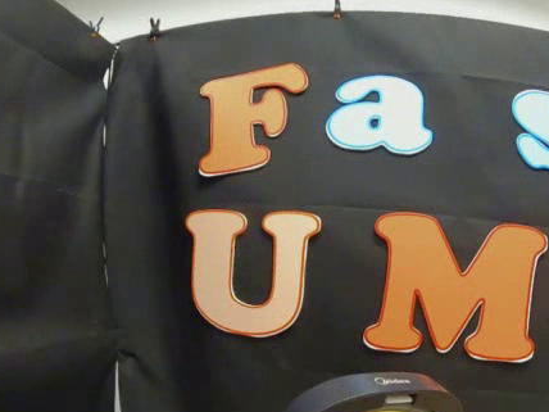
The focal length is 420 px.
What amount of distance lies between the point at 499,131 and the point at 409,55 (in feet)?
0.956

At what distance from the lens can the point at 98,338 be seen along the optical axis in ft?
2.818

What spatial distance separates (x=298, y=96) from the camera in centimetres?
93.7

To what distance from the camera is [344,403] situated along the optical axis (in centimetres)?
31.0

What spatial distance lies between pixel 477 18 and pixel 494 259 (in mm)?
732

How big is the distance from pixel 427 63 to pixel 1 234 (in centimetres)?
100.6

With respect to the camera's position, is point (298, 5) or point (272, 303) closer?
point (272, 303)

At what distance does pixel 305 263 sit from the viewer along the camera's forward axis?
0.828 metres

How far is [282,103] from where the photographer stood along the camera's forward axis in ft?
3.093

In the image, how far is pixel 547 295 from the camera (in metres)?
0.689

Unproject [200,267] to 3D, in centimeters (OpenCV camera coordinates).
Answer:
(-16.8, 15.5, 90.9)

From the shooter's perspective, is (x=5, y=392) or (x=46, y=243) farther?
(x=46, y=243)

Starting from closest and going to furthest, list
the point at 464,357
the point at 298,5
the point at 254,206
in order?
the point at 464,357 → the point at 254,206 → the point at 298,5

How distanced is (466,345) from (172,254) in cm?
70.6

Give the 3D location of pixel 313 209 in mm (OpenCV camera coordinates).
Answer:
(81, 8, 853)

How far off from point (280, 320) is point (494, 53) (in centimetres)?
89.9

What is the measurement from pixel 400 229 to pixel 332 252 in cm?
14.8

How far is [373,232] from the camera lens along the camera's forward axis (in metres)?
0.807

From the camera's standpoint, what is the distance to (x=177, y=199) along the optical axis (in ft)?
3.198

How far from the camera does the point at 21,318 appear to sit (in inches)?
26.39

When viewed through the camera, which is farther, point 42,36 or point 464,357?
point 42,36

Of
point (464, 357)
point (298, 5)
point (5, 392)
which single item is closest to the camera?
point (5, 392)

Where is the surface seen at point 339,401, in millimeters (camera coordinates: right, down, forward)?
(57, 188, 311)
